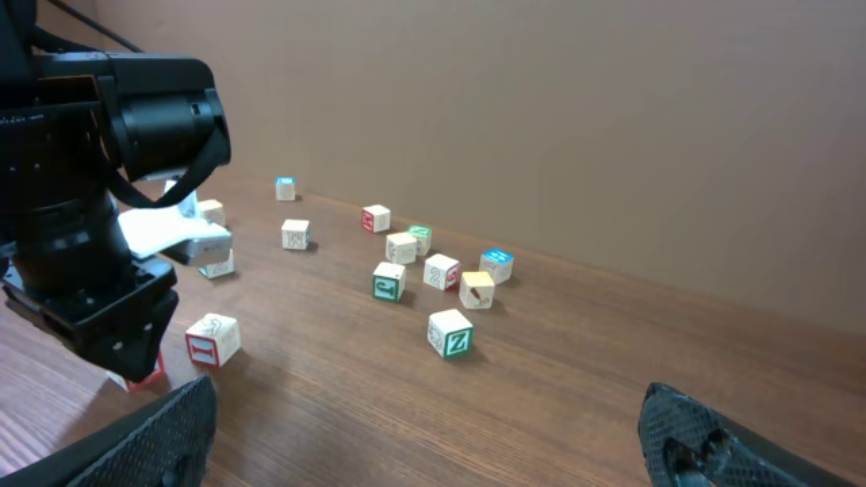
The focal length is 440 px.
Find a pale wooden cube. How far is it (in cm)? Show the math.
Pixel: (214, 332)
Opposite edges: (213, 314), (213, 365)
Apparent size = 365 − 314 = 51 px
True size ≈ 4.2 cm
Distance = focal length × true size / apparent size = 440 × 4.2 / 51 = 36.2 cm
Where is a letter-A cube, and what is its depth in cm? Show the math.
Pixel: (389, 275)
Opposite edges: (385, 299), (391, 263)
Apparent size = √((391 − 385)² + (299 − 263)²) = 36 px
True size ≈ 4.0 cm
Distance = focal length × true size / apparent size = 440 × 4.0 / 36 = 48.9 cm
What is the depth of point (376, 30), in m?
0.626
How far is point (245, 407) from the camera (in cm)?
32.5
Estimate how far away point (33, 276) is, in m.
0.246
